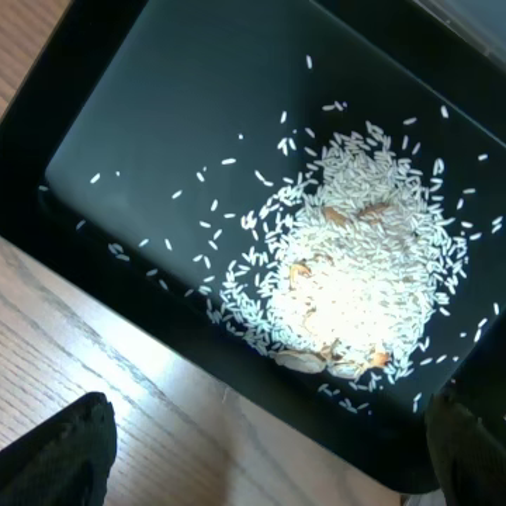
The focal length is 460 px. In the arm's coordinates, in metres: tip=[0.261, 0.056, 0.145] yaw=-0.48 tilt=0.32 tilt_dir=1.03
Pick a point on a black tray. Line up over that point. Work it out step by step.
Black tray: at (203, 78)
Going straight down, the gripper lands at: (259, 278)
Gap right in the picture ≈ -0.031 m
Gap up in the picture ≈ 0.105 m
Picture right, in the arm's axes = (cos(yaw), sin(yaw)) = (cos(-0.48), sin(-0.48)) = (0.887, -0.462)
Picture up, in the arm's axes = (-sin(yaw), cos(yaw)) = (0.462, 0.887)
Move = gap right × picture right + gap up × picture up = -0.031 × (0.887, -0.462) + 0.105 × (0.462, 0.887) = (0.021, 0.107) m
Target = tip + move = (0.261, 0.056) + (0.021, 0.107) = (0.282, 0.163) m
Distance to move = √(0.021² + 0.107²) = 0.109 m
Lined up before the move (within 0.02 m)? 0.109 ≥ 0.02, so no
